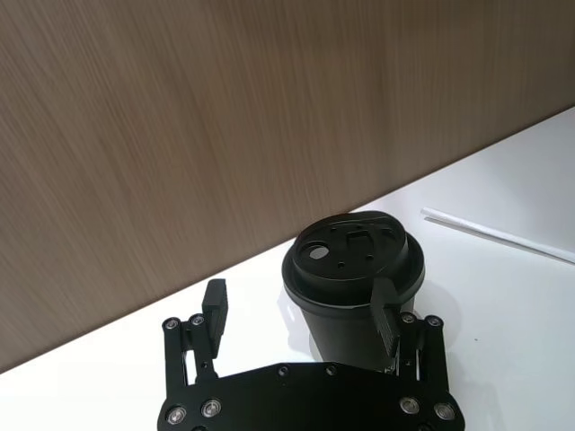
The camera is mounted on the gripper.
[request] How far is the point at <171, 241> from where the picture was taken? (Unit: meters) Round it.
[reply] 0.37 meters
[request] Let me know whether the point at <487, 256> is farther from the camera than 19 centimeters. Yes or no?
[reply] yes
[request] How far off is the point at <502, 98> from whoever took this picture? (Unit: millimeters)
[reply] 511 millimeters
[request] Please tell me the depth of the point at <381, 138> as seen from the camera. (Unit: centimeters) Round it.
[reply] 44 centimeters
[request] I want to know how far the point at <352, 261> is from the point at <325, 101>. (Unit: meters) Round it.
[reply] 0.24 meters
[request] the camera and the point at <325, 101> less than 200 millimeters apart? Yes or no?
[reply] no
